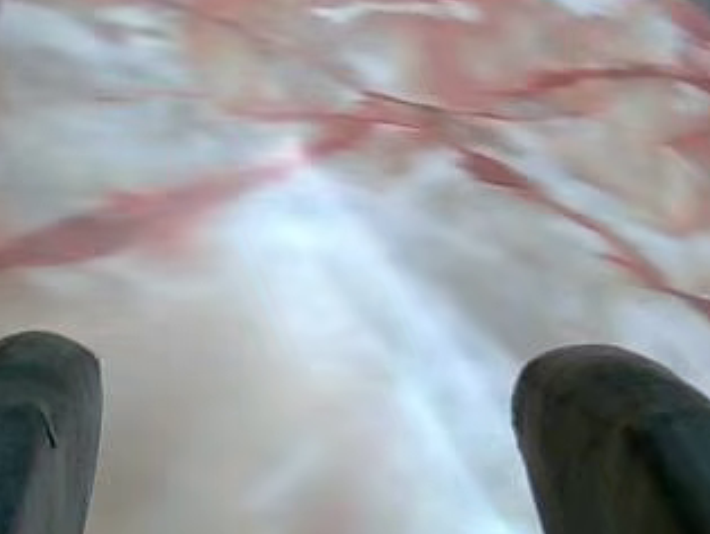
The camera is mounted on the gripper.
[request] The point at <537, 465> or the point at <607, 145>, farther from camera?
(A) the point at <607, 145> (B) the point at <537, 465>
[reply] (A) the point at <607, 145>
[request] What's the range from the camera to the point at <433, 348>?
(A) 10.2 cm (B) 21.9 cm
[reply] (B) 21.9 cm
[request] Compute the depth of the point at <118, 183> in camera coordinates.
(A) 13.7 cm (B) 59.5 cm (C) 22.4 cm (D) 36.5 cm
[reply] (C) 22.4 cm
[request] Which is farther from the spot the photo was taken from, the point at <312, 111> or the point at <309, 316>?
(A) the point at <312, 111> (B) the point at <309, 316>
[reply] (A) the point at <312, 111>
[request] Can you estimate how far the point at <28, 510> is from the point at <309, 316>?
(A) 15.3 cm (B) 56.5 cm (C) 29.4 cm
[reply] (A) 15.3 cm
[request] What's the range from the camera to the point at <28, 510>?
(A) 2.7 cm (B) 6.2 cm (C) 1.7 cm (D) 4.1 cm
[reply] (B) 6.2 cm
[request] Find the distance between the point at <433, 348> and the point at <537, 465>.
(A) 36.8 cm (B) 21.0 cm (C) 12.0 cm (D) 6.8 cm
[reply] (C) 12.0 cm
